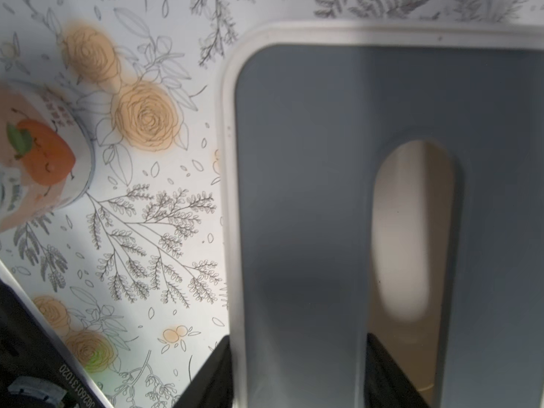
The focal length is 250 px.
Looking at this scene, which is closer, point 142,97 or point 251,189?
point 251,189

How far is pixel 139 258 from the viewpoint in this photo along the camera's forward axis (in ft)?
0.625

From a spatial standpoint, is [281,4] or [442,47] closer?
[442,47]

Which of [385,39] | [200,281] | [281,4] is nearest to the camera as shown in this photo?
[385,39]

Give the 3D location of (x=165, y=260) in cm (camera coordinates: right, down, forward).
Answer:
(-7.7, 3.9, 19.1)

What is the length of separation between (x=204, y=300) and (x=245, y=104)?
0.170m

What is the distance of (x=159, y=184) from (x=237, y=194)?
0.411ft

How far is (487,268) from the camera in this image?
0.071m

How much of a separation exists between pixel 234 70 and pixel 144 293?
18.4cm

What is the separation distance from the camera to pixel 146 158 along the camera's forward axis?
172 millimetres

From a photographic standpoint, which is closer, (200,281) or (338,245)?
(338,245)

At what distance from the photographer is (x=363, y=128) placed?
0.067 m

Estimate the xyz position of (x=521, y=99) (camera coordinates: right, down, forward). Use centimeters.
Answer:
(7.2, -2.8, 6.5)

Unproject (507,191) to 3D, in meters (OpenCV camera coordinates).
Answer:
(0.070, -0.004, 0.068)

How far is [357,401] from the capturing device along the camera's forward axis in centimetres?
8.1

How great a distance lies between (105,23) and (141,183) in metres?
0.088

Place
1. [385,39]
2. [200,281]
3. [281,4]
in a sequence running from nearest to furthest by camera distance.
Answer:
1. [385,39]
2. [281,4]
3. [200,281]

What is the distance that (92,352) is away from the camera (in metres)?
0.212

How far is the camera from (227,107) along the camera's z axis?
0.067 meters

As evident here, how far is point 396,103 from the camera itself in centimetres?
6.6

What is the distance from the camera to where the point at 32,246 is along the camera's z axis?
0.614 feet
